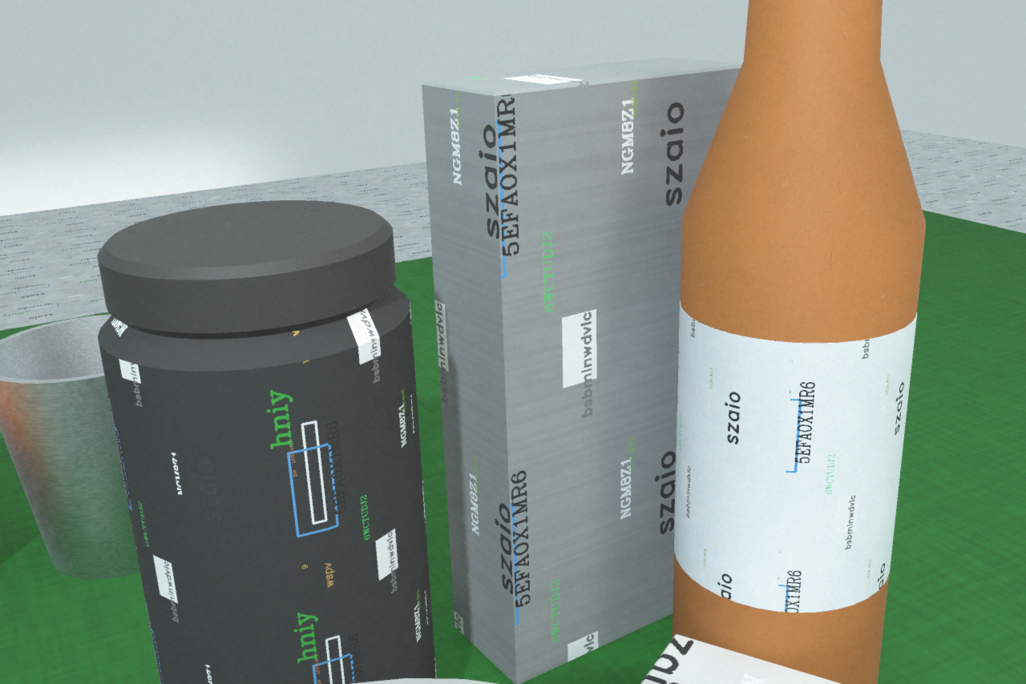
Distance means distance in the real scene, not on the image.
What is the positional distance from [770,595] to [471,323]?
0.107 metres

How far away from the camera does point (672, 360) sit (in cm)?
30.9

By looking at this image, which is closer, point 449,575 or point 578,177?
point 578,177

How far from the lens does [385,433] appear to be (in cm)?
23.0

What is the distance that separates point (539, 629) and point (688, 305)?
109mm

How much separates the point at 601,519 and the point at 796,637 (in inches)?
2.54

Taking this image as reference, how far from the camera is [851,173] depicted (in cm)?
23.9

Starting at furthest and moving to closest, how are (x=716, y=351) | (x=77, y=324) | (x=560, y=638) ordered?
(x=77, y=324) → (x=560, y=638) → (x=716, y=351)

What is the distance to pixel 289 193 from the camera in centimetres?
449.8

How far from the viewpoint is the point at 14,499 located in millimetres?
431

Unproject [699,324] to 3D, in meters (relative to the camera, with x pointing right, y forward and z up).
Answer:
(0.047, 0.264, 0.004)

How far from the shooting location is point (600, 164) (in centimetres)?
27.4

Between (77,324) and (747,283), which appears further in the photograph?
(77,324)

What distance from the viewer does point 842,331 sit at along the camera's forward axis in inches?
9.70

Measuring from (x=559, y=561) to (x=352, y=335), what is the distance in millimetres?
118

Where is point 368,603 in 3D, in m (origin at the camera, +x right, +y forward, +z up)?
(-0.033, 0.236, -0.059)

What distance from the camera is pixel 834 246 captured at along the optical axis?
23.9 cm
